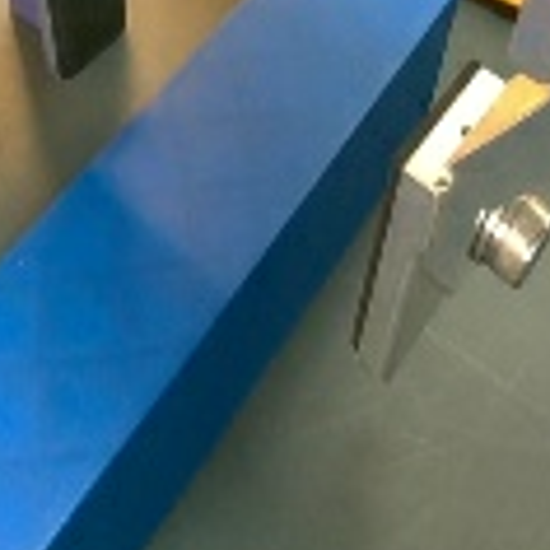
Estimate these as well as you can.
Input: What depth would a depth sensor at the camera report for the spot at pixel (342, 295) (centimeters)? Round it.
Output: about 18 centimetres
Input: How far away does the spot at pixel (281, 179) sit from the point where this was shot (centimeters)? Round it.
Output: about 14 centimetres
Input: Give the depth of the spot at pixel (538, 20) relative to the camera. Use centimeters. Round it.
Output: about 9 centimetres
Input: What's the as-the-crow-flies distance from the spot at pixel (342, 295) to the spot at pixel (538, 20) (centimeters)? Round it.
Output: about 9 centimetres
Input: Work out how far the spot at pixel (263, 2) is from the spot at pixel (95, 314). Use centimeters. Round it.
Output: about 7 centimetres
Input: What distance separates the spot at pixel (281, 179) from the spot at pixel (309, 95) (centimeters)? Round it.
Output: about 2 centimetres
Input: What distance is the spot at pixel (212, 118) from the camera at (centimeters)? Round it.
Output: about 15 centimetres
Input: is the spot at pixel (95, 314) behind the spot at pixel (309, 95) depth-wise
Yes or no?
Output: no
